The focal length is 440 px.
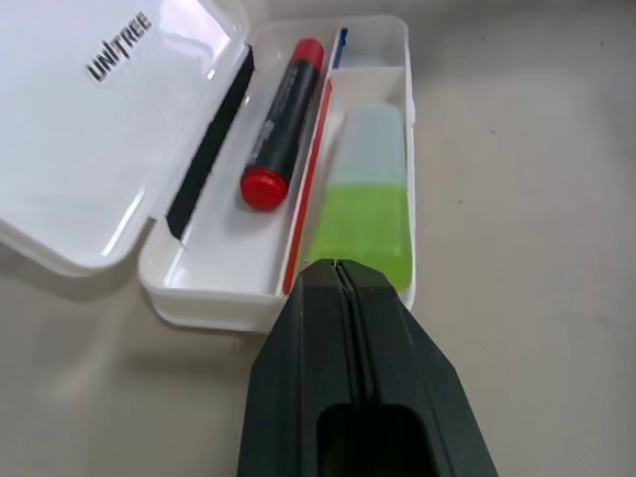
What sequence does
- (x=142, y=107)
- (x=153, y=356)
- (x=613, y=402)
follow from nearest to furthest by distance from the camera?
(x=613, y=402) < (x=153, y=356) < (x=142, y=107)

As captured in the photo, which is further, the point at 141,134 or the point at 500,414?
the point at 141,134

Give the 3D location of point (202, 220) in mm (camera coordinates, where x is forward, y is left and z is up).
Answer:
(162, 43, 7)

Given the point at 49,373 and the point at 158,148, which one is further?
the point at 158,148

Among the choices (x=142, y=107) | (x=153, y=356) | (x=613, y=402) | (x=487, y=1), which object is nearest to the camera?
(x=613, y=402)

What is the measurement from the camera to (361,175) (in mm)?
142

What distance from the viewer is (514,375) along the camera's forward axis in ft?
0.38

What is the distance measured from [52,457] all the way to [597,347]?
0.494 ft

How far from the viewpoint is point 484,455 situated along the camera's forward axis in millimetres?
56

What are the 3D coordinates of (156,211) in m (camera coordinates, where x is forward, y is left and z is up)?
(0.143, 0.054, 0.009)

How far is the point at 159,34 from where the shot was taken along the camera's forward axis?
17.8 centimetres

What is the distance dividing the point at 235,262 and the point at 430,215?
0.232ft

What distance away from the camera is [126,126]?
14.8 cm

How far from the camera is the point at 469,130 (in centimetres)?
18.6

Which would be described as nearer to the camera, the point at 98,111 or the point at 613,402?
the point at 613,402

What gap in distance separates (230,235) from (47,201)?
0.06m

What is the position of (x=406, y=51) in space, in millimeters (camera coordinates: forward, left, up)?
(205, -42, 88)

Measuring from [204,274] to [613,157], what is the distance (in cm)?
15.8

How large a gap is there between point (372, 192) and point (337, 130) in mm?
59

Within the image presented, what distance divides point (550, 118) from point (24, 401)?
0.726 ft

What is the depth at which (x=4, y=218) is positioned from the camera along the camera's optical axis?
0.10 metres

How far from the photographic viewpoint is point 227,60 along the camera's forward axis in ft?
0.69

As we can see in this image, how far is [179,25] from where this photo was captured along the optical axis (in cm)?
19.0
